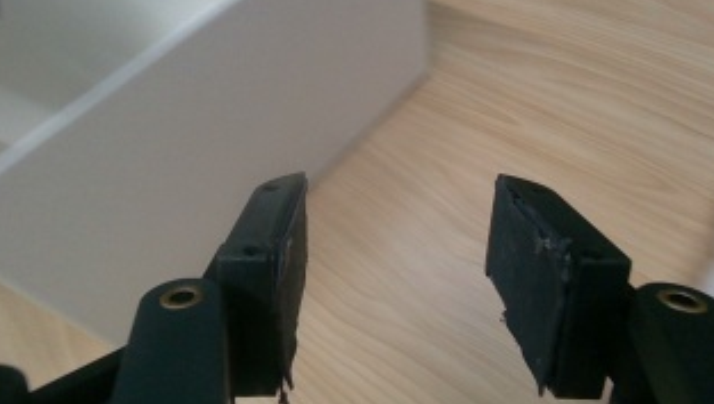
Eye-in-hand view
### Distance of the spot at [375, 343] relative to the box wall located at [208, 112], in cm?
approx 14.5 centimeters

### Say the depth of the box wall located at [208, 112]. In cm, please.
23.6 centimeters, roughly.

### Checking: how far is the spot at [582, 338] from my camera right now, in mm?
75 millimeters.

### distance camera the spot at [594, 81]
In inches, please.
It's 13.4 inches away.

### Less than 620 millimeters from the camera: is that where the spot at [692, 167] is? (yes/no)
Yes.

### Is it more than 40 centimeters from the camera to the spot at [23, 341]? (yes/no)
No.

